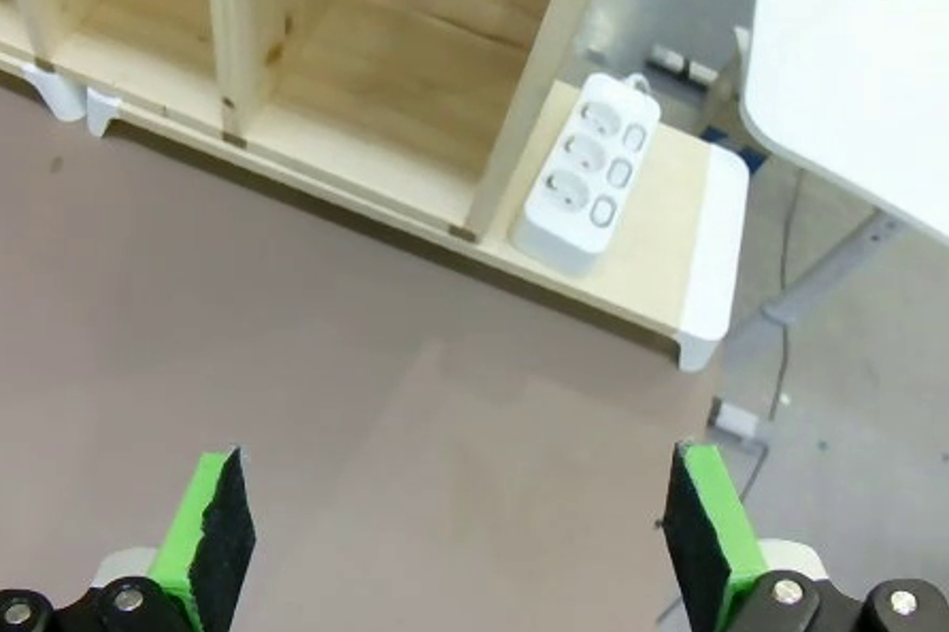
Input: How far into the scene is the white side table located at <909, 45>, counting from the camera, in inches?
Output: 36.9 in
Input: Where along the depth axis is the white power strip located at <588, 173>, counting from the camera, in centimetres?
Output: 58.5 cm
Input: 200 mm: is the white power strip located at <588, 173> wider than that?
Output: no
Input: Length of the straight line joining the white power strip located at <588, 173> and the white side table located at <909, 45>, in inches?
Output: 27.8 in
